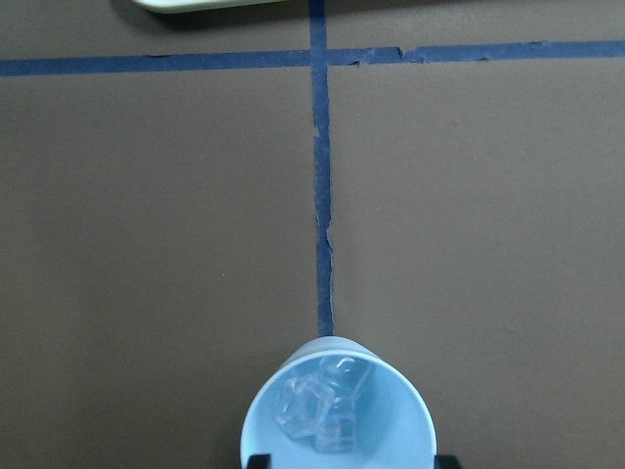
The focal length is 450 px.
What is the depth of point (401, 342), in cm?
26.2
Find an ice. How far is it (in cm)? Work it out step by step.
Location: (305, 401)
Edges: (288, 435), (316, 375)
Size in the image = sqrt((316 - 288)**2 + (435 - 375)**2) = 66 px
Real size ~ 3.5 cm
Distance from the camera = focal length * real size / size in the image = 450 * 3.5 / 66 = 23.9 cm
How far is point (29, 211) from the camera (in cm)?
26.6
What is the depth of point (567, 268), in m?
0.263
